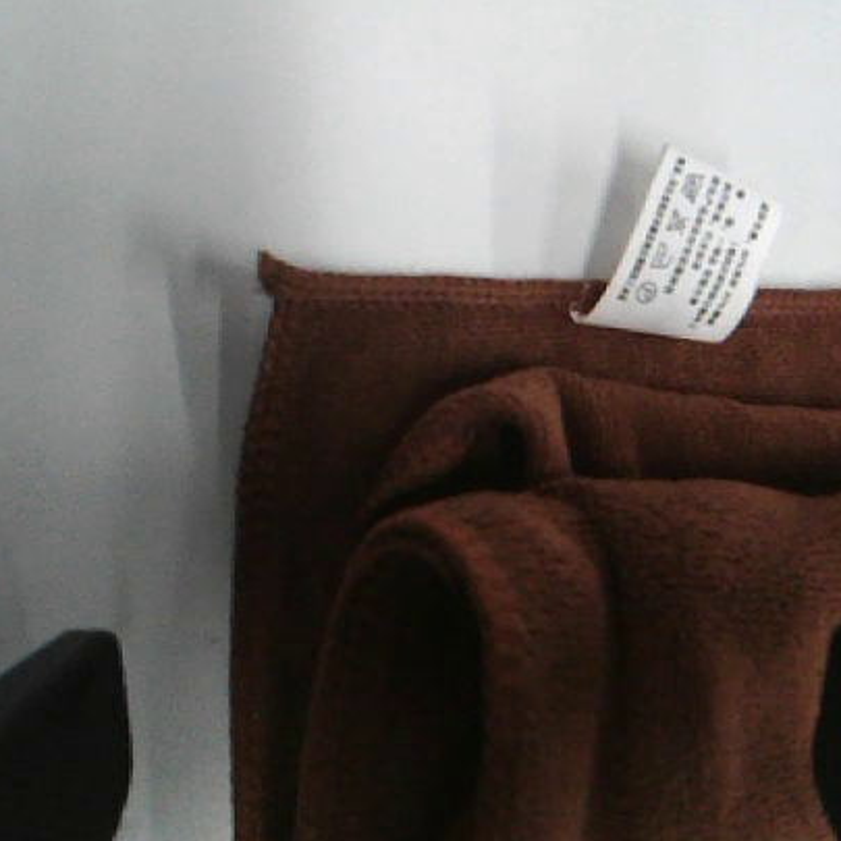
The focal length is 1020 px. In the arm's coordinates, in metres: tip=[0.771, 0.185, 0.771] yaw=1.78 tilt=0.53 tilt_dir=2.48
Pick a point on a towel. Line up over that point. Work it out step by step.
Towel: pixel (688, 642)
Where the gripper would land: (473, 701)
Error right in the image ≈ 0.026 m
Error up in the image ≈ 0.006 m
Image right, in the arm's axes = (cos(yaw), sin(yaw)) = (cos(1.78), sin(1.78)) = (-0.208, 0.978)
Image up, in the arm's axes = (-sin(yaw), cos(yaw)) = (-0.978, -0.208)
Move = error right × image right + error up × image up = 0.026 × (-0.208, 0.978) + 0.006 × (-0.978, -0.208) = (-0.011, 0.024) m
New position = tip + move = (0.771, 0.185) + (-0.011, 0.024) = (0.760, 0.209) m
Length of the move = √((-0.011)² + 0.024²) = 0.026 m
Lined up already (within 0.02 m)? 0.026 ≥ 0.02, so no
